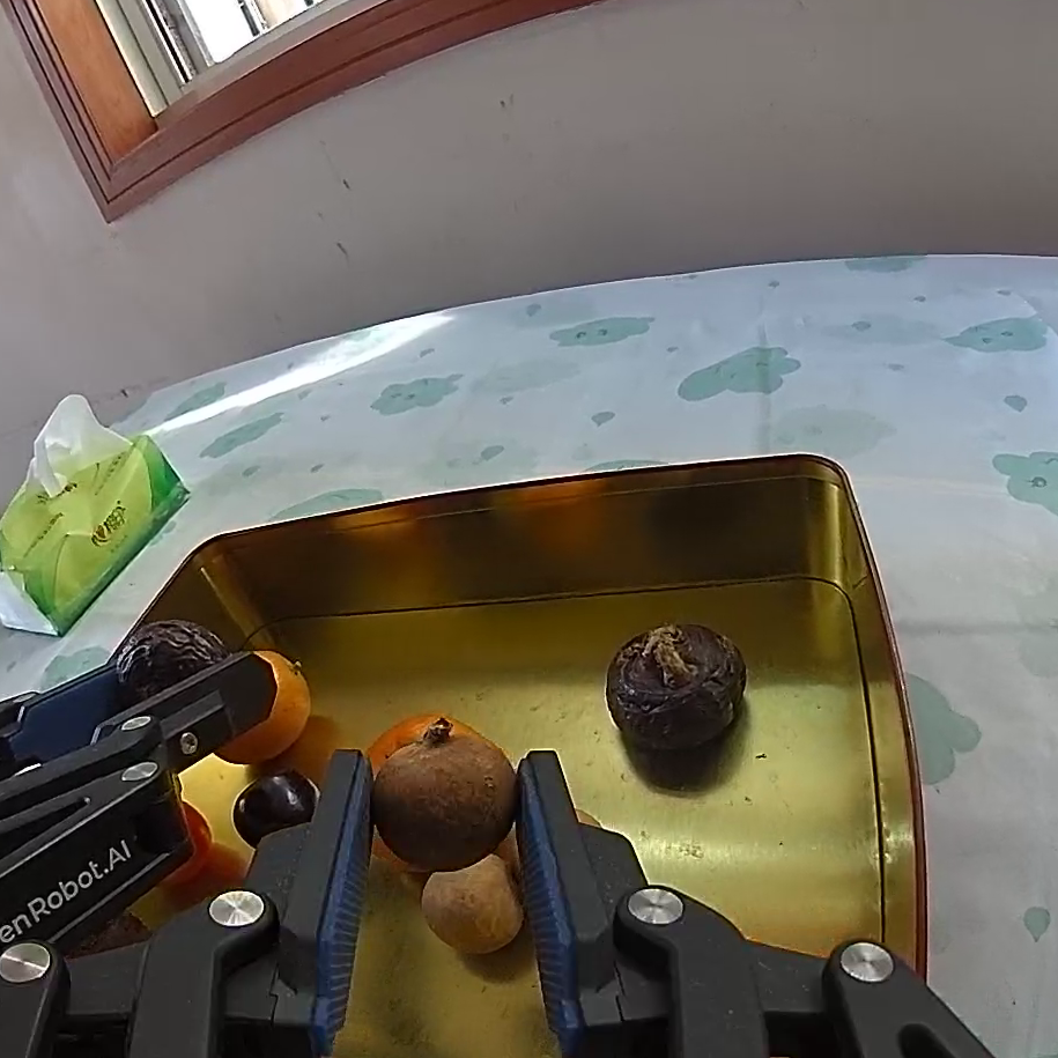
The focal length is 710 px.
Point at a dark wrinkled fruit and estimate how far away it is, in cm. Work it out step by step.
Position in the image: (674, 679)
Opposite edges: (676, 624), (676, 749)
Size in pixels = 749 - 624 = 125 px
Real size ~ 3.3 cm
Depth = focal length * real size / size in pixels = 710 * 3.3 / 125 = 18.7 cm
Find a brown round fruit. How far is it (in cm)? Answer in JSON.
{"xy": [443, 804], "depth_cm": 10.9}
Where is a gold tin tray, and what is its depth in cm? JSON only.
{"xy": [481, 605], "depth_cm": 25.9}
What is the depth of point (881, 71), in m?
0.343
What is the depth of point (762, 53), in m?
0.381
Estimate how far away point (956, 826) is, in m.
0.132
